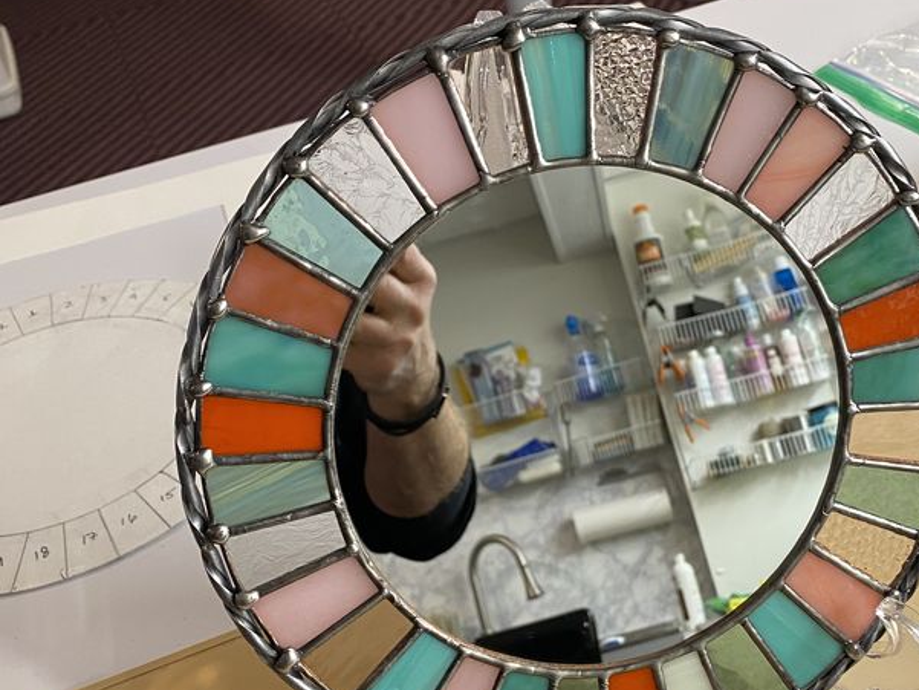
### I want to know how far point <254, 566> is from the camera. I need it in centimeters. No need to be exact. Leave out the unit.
56

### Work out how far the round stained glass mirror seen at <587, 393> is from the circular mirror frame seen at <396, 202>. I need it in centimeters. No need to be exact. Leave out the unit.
12

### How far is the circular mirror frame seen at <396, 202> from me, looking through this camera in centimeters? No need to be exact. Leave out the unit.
54

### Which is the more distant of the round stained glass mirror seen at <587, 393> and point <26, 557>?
point <26, 557>

